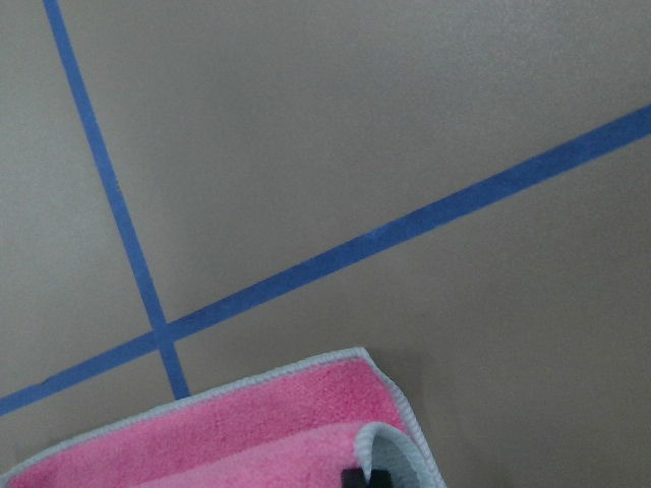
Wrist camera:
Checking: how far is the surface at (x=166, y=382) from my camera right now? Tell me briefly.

The camera is 244 millimetres from the surface at (x=166, y=382).

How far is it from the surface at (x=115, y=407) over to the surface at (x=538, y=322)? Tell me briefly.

Roughly 220 millimetres in a straight line.

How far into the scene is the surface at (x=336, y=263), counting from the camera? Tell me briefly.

Its depth is about 211 millimetres.

